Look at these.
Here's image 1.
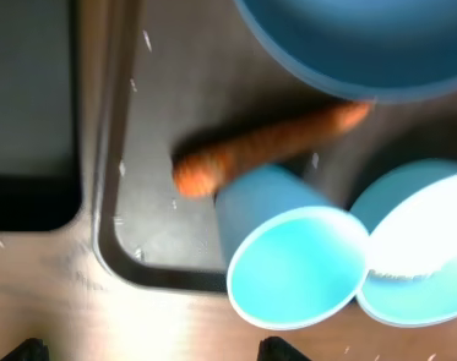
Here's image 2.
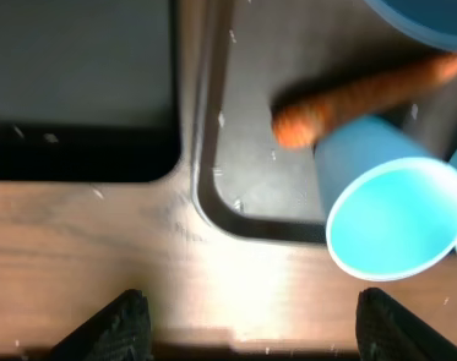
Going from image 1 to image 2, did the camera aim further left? yes
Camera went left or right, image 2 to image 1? right
